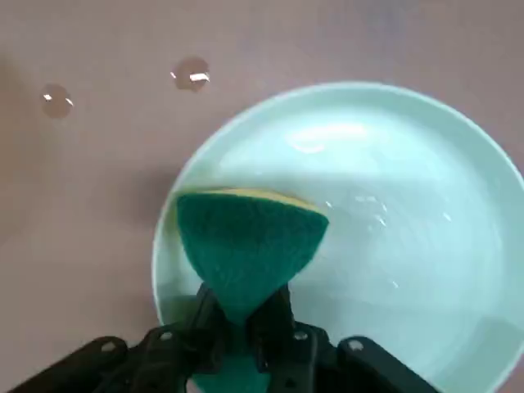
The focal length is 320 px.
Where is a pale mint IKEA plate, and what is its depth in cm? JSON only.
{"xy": [415, 269], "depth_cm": 16.4}
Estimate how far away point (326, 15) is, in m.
0.151
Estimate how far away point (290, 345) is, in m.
0.097
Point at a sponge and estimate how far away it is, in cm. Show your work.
Pixel: (248, 239)
Edges: (205, 190), (288, 280)
Apparent size = sqrt((288 - 205)**2 + (280 - 190)**2) = 122 px
Physical size ~ 4.7 cm
Distance = focal length * physical size / apparent size = 320 * 4.7 / 122 = 12.3 cm
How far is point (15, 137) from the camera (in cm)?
16.8
